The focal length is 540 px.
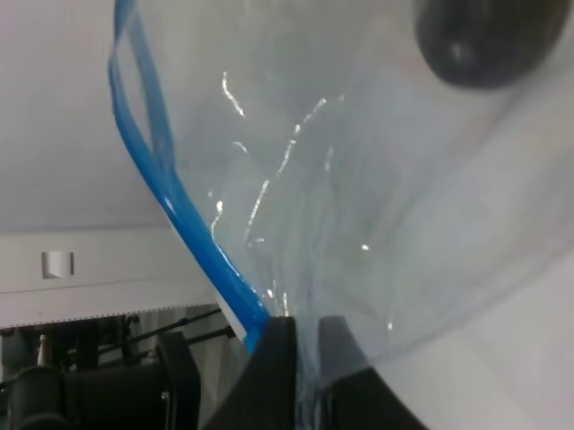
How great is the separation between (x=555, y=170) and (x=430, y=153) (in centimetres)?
7.4

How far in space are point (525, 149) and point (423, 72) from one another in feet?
0.258

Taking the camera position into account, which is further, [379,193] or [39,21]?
[39,21]

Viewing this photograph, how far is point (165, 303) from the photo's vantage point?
1402 millimetres

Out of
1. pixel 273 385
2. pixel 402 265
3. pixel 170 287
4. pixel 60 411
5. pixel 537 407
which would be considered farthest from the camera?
pixel 170 287

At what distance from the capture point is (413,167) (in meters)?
0.306

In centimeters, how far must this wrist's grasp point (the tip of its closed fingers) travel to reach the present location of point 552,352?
15.0

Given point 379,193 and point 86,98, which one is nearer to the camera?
point 379,193

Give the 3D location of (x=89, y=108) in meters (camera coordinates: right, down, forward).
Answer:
(-0.276, -0.155, 0.768)

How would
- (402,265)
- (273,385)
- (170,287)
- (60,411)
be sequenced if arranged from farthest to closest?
1. (170,287)
2. (60,411)
3. (402,265)
4. (273,385)

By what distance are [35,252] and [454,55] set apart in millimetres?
1295

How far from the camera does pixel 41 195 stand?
0.918m

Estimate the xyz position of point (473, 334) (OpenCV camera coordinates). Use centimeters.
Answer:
(9.2, 5.7, 26.5)

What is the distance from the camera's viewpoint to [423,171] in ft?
0.983

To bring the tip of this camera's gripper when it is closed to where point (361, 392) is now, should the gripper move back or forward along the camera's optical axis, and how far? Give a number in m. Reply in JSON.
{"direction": "back", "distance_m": 0.031}

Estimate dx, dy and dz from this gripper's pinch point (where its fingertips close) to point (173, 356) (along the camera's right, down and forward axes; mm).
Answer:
(-126, 119, 472)

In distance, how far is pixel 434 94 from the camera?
29.4 cm

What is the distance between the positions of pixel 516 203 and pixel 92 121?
67.5 cm

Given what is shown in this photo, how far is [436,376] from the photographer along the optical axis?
29.0 centimetres

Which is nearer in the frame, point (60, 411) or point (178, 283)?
point (60, 411)

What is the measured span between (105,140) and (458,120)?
25.99 inches

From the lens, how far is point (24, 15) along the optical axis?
624mm

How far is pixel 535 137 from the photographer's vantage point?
0.795 feet

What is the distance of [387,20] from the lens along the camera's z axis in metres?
0.319

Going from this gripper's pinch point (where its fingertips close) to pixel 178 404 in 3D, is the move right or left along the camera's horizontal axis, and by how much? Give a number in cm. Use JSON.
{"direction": "left", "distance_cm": 11.3}

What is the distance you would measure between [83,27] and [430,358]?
1.895ft

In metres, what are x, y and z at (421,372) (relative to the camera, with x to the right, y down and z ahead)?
(0.076, 0.085, 0.301)
